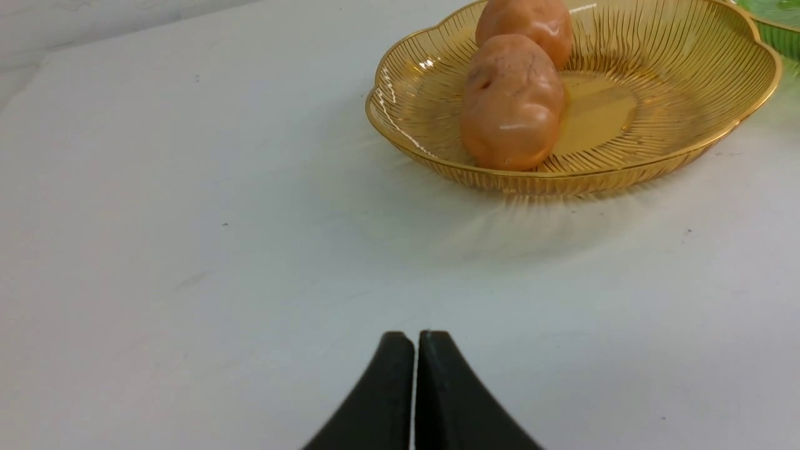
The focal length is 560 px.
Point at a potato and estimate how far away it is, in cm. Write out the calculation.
Position in the image: (512, 107)
Opposite edges: (463, 95), (563, 110)
Size in pixels = √((563 − 463)² + (110 − 95)²) = 101 px
Actual size ≈ 5.6 cm
Depth = focal length × actual size / size in pixels = 560 × 5.6 / 101 = 31.0 cm
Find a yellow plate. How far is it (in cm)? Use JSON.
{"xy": [670, 74], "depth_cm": 38.1}
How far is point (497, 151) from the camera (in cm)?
30.9
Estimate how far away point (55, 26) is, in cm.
64.4
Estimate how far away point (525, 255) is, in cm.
30.8
